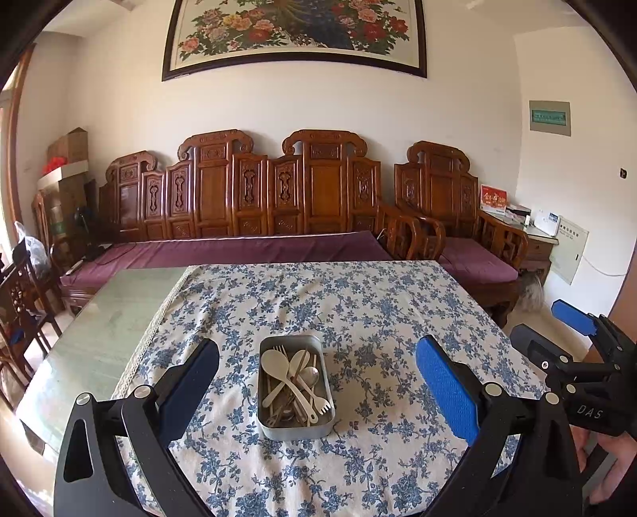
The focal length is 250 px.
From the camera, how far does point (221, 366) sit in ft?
1.530

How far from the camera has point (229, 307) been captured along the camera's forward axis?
0.653 meters

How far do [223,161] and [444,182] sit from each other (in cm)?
147.6

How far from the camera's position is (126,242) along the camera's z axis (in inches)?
54.33

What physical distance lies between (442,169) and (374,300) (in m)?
1.292

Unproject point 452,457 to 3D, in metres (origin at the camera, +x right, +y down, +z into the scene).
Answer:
(0.230, 0.319, 0.277)

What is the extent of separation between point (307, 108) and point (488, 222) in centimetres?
143.7

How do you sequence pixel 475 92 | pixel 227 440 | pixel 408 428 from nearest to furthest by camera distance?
pixel 227 440 < pixel 408 428 < pixel 475 92

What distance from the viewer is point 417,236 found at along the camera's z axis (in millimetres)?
971

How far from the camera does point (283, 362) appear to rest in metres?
0.460

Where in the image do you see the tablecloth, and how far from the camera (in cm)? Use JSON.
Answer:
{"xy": [358, 310], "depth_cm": 65.5}

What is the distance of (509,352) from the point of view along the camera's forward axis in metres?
0.479

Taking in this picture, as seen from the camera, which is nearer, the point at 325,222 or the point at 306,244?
the point at 306,244

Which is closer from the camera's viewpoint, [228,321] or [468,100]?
[228,321]

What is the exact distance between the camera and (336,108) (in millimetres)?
1304

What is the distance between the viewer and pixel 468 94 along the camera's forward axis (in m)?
1.238

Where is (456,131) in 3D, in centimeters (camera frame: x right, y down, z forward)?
(101.6, -101.7, 136.8)

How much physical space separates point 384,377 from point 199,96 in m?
1.794
